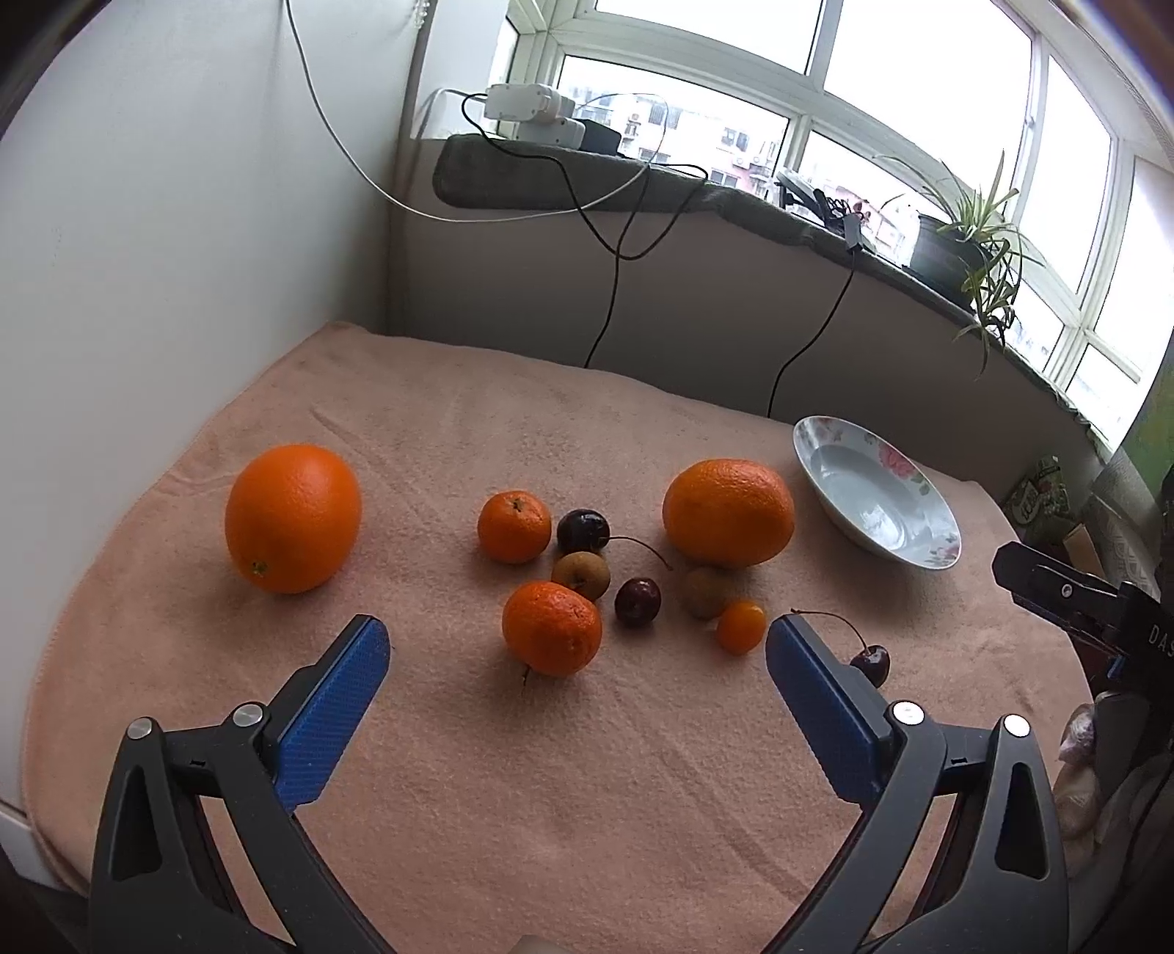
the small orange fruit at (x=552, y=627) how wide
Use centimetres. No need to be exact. 4 cm.
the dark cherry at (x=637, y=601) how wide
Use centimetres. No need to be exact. 2 cm.
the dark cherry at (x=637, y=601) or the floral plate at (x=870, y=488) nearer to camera The dark cherry.
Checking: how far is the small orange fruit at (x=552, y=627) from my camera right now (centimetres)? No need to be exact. 16 cm.
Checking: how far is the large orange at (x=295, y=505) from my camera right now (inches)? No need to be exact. 6 in.
